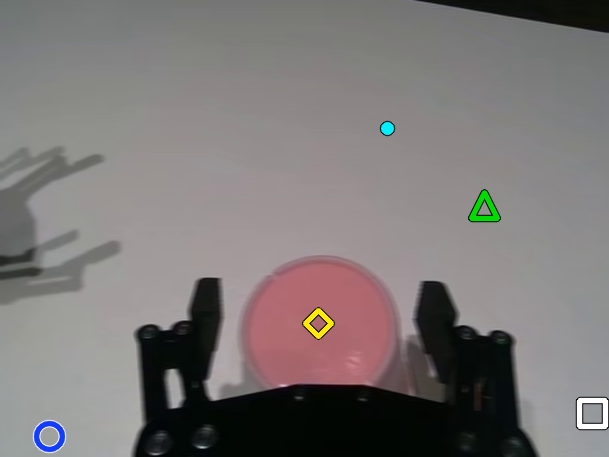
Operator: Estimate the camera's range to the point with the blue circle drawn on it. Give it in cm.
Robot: Depth: 22.9 cm.
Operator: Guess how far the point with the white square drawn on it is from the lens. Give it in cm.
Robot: 20.6 cm.
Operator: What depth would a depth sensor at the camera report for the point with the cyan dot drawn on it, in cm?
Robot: 30.7 cm or so.
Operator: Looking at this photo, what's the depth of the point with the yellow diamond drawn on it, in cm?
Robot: It's roughly 15.6 cm from the lens.
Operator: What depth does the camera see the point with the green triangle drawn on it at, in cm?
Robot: Around 26.8 cm.
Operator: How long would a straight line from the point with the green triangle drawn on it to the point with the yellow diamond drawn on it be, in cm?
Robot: Around 15.4 cm, point to point.
